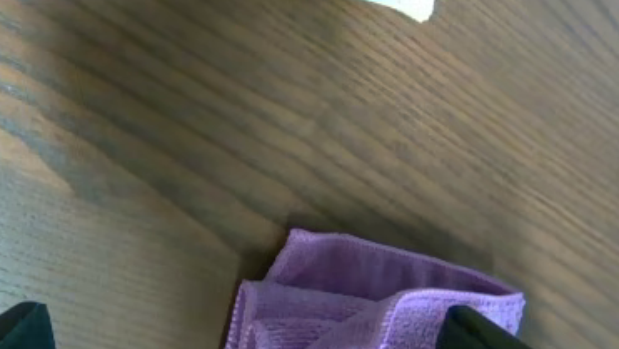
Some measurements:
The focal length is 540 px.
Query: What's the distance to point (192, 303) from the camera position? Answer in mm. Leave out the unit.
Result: 232
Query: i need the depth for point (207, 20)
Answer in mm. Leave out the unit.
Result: 222
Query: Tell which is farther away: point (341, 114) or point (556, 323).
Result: point (556, 323)
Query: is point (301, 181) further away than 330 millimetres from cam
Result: No.
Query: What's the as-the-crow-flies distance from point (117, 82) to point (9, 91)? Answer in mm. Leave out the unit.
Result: 40
